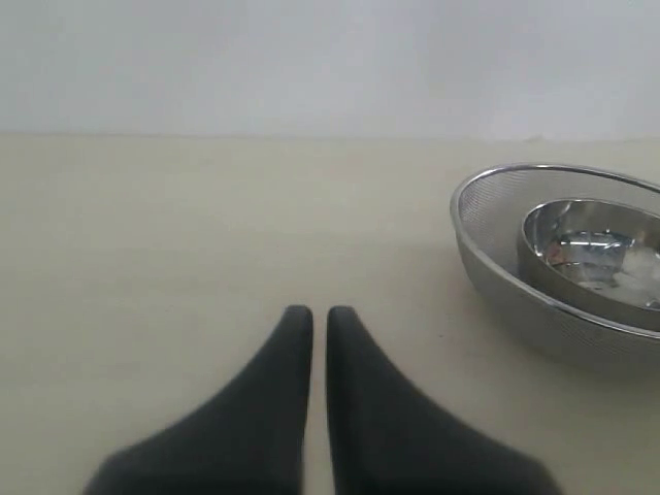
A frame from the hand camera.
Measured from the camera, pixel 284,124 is 67.2 cm away.
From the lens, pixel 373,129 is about 68.3 cm away.
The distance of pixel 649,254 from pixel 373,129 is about 37.5 cm.
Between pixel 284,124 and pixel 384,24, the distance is 17.6 cm.
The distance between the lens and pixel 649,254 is 39.4 cm.
